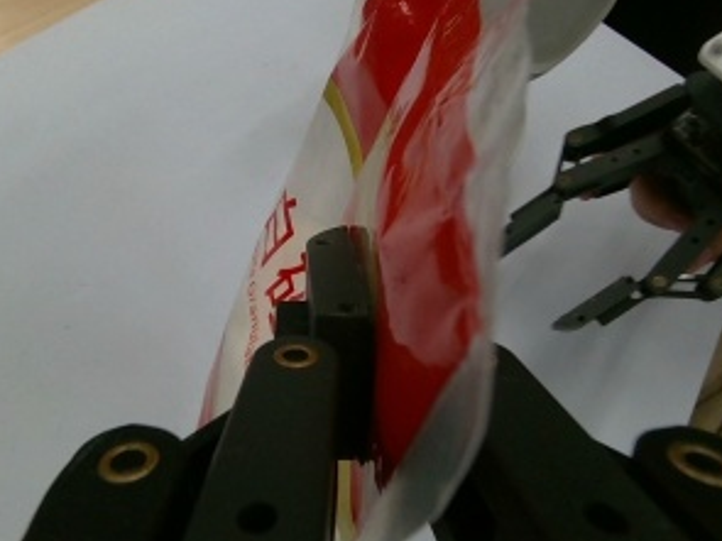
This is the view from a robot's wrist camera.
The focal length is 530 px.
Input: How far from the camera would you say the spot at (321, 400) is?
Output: Around 6.6 centimeters.
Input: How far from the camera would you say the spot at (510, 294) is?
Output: Around 37.4 centimeters.
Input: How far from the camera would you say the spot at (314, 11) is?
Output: Around 42.8 centimeters.
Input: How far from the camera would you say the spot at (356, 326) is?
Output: Around 8.4 centimeters.
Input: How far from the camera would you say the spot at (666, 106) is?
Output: Around 26.1 centimeters.
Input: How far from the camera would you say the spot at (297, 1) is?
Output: Around 42.7 centimeters.
